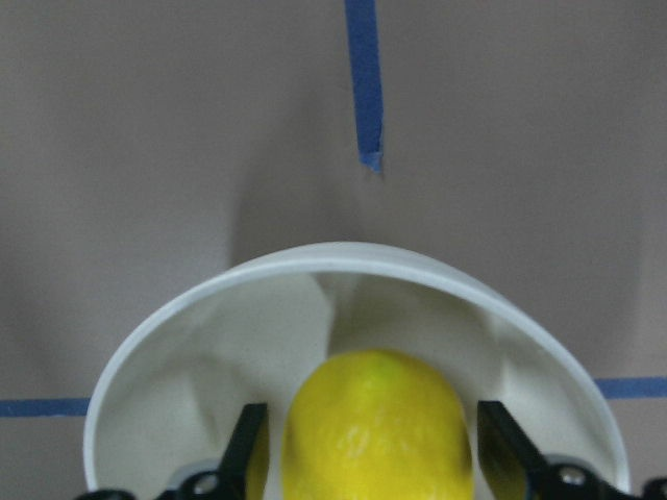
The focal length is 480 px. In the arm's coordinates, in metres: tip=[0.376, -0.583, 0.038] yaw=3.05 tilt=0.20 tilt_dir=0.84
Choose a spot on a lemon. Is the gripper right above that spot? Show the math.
Lemon: pixel (376, 424)
Going straight down, the gripper lands at: (371, 424)
Offset right in the picture ≈ 0.002 m
Offset up in the picture ≈ 0.006 m
Picture right, in the arm's axes = (cos(yaw), sin(yaw)) = (cos(3.05), sin(3.05)) = (-0.996, 0.091)
Picture up, in the arm's axes = (-sin(yaw), cos(yaw)) = (-0.091, -0.996)
Move = offset right × picture right + offset up × picture up = 0.002 × (-0.996, 0.091) + 0.006 × (-0.091, -0.996) = (-0.003, -0.006) m
New position = tip + move = (0.376, -0.583) + (-0.003, -0.006) = (0.373, -0.589) m
Length of the move = √((-0.003)² + (-0.006)²) = 0.007 m
Lined up (within 0.02 m)? 0.007 < 0.02, so yes
